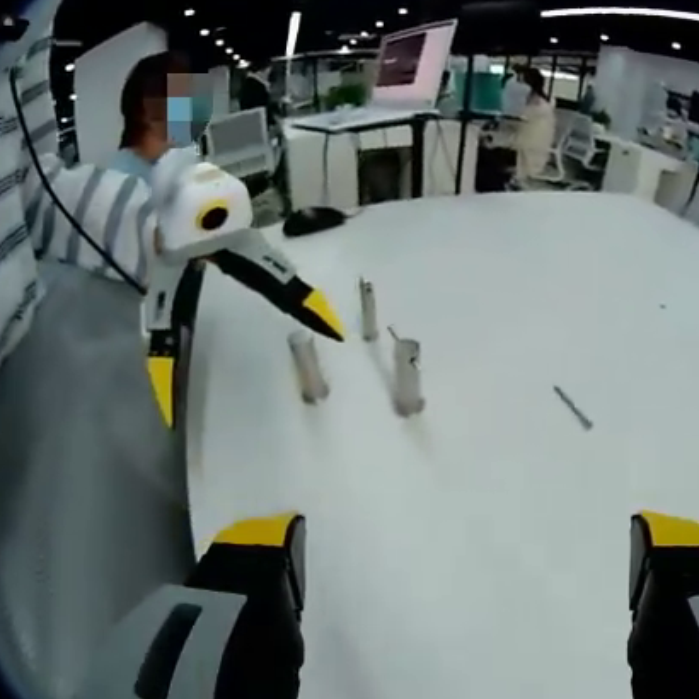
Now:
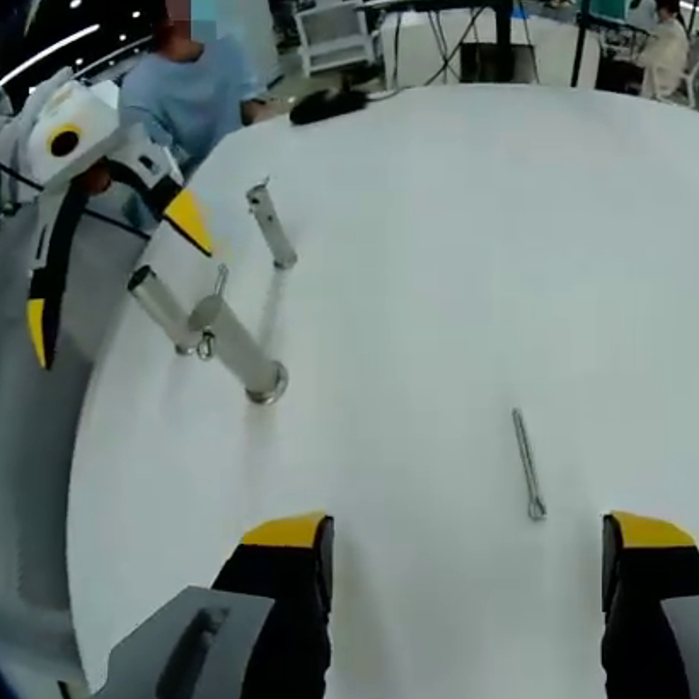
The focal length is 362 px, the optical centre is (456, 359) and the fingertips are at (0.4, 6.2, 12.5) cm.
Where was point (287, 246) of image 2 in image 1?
[374, 324]
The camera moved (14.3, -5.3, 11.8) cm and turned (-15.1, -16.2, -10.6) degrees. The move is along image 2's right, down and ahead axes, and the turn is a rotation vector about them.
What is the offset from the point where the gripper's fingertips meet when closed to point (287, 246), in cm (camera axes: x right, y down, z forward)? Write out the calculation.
In image 1: (374, 324)
Lens distortion: too large to triangulate
Estimated depth ≈ 21.6 cm
Right of the camera ≈ -11.4 cm
Down from the camera ≈ -7.6 cm
From the fingertips = (right, down, depth) - fingertips = (-11.4, -7.6, 21.6) - (0.4, 6.2, 12.5) = (-11.8, -13.8, 9.1) cm
Is that point where the fingertips would close? no
